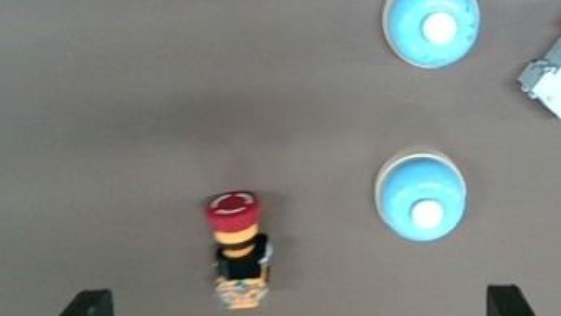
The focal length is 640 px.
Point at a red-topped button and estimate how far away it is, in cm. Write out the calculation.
Location: (231, 212)
Endpoints: (206, 212), (257, 212)
Apparent size = 257 - 206 = 51 px
Actual size ≈ 3.5 cm
Distance from the camera = focal length * actual size / apparent size = 640 * 3.5 / 51 = 43.9 cm
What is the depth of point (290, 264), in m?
0.471
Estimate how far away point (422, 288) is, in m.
0.477
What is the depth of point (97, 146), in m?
0.449
